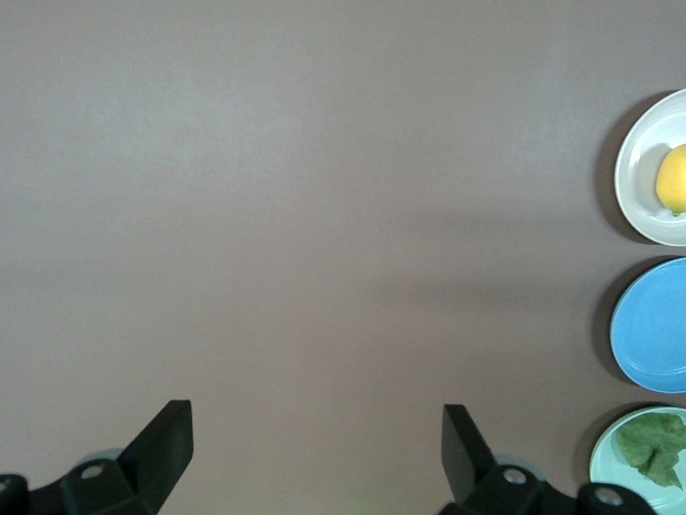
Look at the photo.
<question>Say the depth of point x=530, y=181.</question>
<answer>56.2 cm</answer>
<question>Estimate the camera's range to point x=517, y=333.</question>
<answer>60.5 cm</answer>
<question>how far is it point x=116, y=17 to point x=316, y=18</question>
<answer>24.5 cm</answer>
<question>What depth does the camera see point x=116, y=17 at?</question>
<answer>52.3 cm</answer>
<question>Figure out whether point x=316, y=18 or point x=206, y=451 is nearer the camera.</question>
<answer>Point x=316, y=18</answer>
<question>What's the as-the-crow-flies distance from point x=121, y=66 to point x=535, y=220?</question>
<answer>57.1 cm</answer>
<question>Can you tell how far point x=535, y=220 is from the camera?</question>
<answer>57.2 cm</answer>
